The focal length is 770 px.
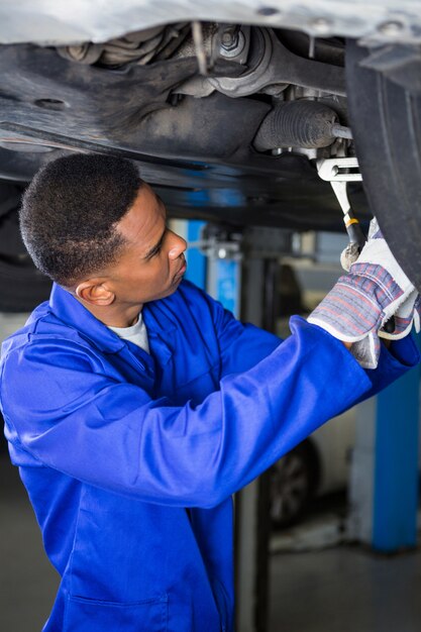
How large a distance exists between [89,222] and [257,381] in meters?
0.34

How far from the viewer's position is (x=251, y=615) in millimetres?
2928

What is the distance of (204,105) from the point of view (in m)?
1.12

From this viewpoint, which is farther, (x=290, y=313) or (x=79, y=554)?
(x=290, y=313)

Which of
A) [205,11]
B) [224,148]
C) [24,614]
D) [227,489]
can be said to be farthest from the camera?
[24,614]

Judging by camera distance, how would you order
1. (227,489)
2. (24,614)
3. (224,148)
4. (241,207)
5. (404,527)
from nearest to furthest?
1. (227,489)
2. (224,148)
3. (241,207)
4. (24,614)
5. (404,527)

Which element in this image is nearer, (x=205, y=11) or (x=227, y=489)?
(x=205, y=11)

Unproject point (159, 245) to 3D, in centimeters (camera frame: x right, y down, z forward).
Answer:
(-8, -11, 118)

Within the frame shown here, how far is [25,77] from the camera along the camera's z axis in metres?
0.88

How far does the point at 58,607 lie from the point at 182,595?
0.71ft

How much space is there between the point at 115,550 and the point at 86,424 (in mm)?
323

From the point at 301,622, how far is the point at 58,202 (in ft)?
8.69

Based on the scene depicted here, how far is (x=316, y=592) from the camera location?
138 inches

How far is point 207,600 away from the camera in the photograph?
1316 millimetres

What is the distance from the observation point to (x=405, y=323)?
3.70ft

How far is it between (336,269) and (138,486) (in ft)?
11.9

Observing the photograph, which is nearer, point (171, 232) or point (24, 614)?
point (171, 232)

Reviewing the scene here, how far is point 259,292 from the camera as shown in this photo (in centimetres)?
285

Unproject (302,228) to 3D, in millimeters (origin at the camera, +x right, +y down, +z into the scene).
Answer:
(283, -269, 2361)

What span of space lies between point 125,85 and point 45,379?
1.38 feet

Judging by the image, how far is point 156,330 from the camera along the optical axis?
1387mm

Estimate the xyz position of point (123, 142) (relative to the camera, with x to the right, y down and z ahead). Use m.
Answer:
(-0.13, -0.25, 1.12)

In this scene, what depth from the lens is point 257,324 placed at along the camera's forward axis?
2.87 m
